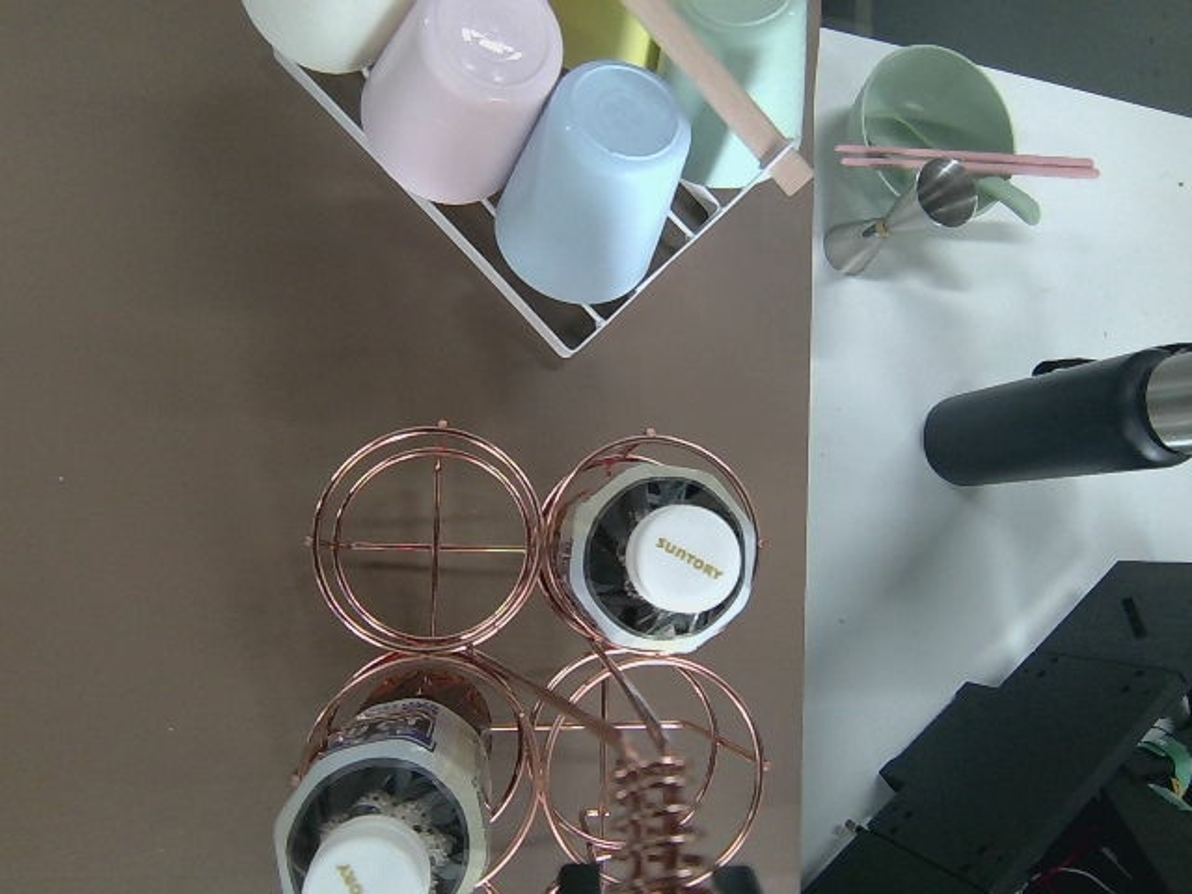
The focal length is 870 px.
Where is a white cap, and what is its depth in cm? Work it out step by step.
Pixel: (684, 550)
Edge pixels: (626, 559), (742, 559)
Size in the image = 742 - 626 = 116 px
Physical size ≈ 3.9 cm
Distance from the camera = focal length * physical size / size in the image = 870 * 3.9 / 116 = 29.2 cm
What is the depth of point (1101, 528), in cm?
70.2
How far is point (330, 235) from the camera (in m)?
0.460
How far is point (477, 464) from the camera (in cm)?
46.6
